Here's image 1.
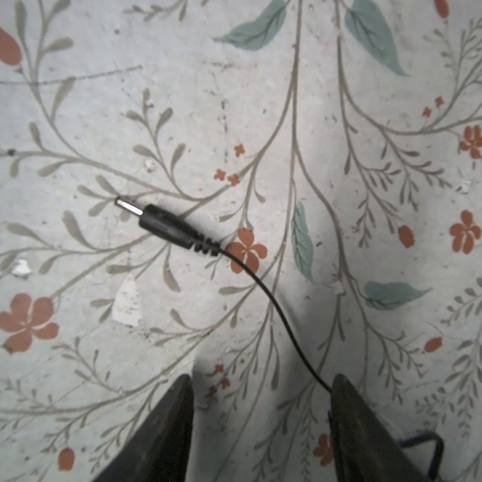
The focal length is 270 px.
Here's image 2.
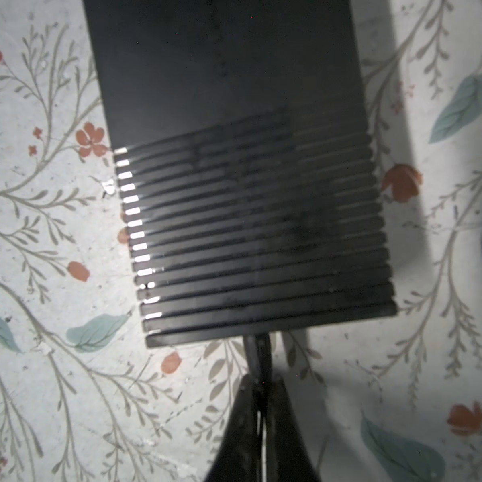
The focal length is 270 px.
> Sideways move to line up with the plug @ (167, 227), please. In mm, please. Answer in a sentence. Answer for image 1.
That's 30 millimeters to the left.
